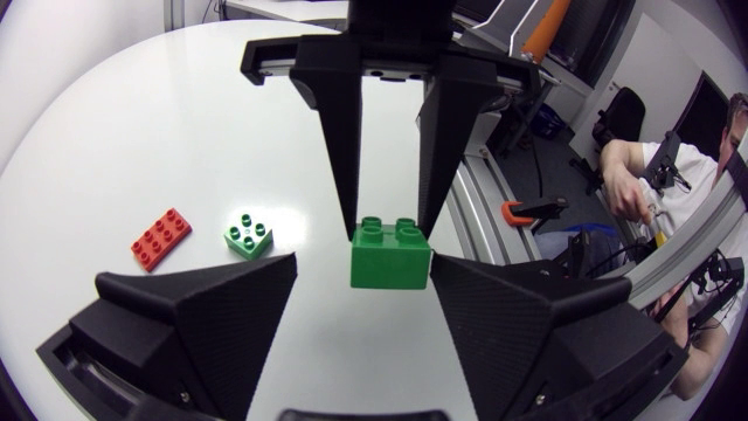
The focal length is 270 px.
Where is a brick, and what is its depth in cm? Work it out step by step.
Position in the image: (388, 253)
Edges: (352, 252), (430, 255)
Span in the image = √((430 - 352)² + (255 - 252)²) = 78 px
Physical span ≈ 3.0 cm
Distance = focal length × physical span / span in the image = 270 × 3.0 / 78 = 10.4 cm
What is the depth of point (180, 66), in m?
0.41
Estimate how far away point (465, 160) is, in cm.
31.4
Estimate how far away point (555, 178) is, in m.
1.73
